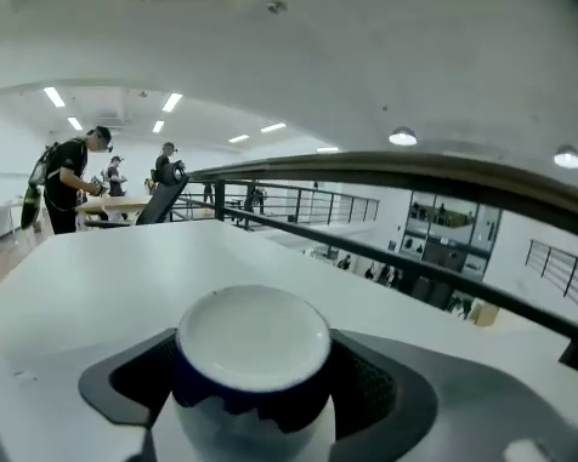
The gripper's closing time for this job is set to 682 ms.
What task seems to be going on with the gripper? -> Picking up or placing a cup
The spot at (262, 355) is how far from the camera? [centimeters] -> 6.6
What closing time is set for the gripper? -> The gripper's closing time is set to 682 ms.
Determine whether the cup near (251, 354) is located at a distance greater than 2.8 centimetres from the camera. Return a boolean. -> True
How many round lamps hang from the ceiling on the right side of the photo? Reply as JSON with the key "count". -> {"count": 2}
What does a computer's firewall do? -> Filters network traffic to block unwanted connections
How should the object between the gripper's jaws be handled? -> Gently by its sides, kept steady
